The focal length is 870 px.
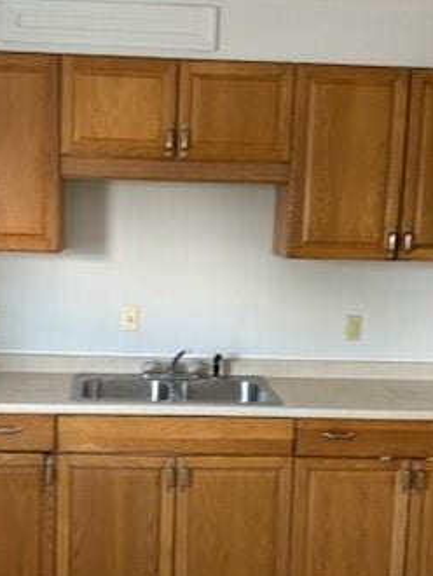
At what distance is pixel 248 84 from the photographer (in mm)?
3348

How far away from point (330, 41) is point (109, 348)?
4.93 ft

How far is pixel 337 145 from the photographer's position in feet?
11.1

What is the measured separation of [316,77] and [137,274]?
1.06 metres

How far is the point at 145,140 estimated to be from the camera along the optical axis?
10.8ft

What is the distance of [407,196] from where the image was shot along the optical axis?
11.3 feet

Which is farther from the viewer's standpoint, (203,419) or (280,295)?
(280,295)

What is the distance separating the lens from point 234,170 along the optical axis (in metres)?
3.34

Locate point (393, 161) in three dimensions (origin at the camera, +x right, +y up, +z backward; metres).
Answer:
(0.68, 0.48, -3.42)

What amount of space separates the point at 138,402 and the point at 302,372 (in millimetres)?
807

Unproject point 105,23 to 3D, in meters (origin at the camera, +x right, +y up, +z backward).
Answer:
(-0.41, 0.97, -3.29)

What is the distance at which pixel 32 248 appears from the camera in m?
3.30

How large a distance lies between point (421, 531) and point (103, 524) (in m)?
1.19

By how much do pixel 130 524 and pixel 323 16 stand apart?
204 centimetres

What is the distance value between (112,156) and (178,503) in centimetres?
131

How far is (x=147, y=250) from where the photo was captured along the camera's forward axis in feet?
12.0

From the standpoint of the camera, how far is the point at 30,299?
11.9ft

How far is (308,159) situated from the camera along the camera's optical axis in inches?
133

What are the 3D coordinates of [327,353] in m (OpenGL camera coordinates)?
(0.47, -0.28, -3.77)
